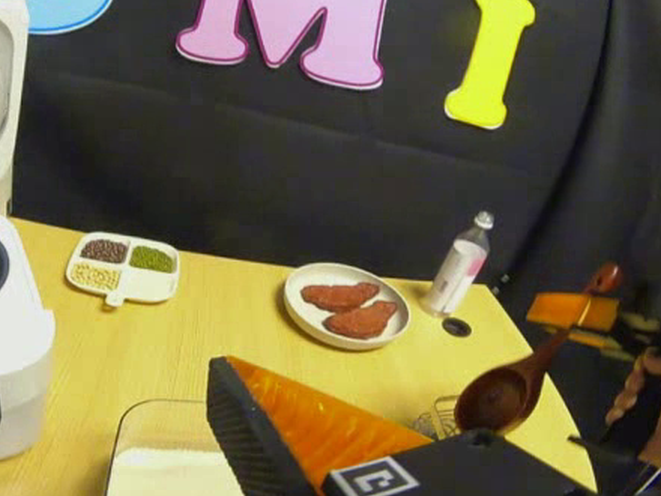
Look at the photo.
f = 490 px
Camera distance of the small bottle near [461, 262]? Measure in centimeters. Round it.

about 74 centimeters

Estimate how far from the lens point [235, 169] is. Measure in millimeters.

about 765 millimeters

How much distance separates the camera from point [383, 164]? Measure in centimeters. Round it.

about 83 centimeters

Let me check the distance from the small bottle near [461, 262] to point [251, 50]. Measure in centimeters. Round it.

about 49 centimeters

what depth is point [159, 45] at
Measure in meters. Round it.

about 0.63 meters

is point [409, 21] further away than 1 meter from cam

no

